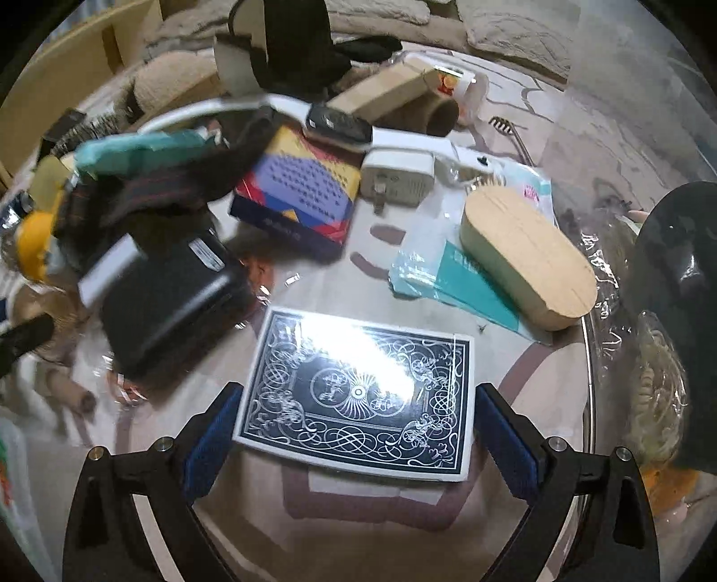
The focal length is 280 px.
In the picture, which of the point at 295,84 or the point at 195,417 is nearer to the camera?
the point at 195,417

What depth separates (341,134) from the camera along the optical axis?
0.459ft

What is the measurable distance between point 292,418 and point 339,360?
0.03m

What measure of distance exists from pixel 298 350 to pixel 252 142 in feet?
0.34

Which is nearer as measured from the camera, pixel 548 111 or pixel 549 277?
pixel 549 277

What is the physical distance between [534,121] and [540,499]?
41.9 cm

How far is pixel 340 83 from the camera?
7.65 inches

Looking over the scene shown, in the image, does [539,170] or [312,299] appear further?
[539,170]

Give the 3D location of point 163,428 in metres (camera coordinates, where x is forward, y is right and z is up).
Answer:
(0.097, -0.094, -0.057)

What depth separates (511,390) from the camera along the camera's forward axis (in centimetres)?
11.2

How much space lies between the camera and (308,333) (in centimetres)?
10.8

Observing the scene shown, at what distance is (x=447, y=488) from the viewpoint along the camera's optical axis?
92 mm

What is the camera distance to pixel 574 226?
15.0 centimetres

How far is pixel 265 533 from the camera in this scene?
8.0 centimetres

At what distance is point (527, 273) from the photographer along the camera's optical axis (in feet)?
0.38

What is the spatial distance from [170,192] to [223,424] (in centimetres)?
11.3

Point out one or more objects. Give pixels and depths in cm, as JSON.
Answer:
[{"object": "colourful box", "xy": [300, 193], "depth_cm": 12.7}, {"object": "white plug", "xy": [399, 179], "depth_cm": 15.1}, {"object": "black case", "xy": [170, 305], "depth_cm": 10.0}, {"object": "wooden brush", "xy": [529, 255], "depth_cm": 11.8}]

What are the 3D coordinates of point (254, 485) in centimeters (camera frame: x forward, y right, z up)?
(9.0, -4.4, -7.2)
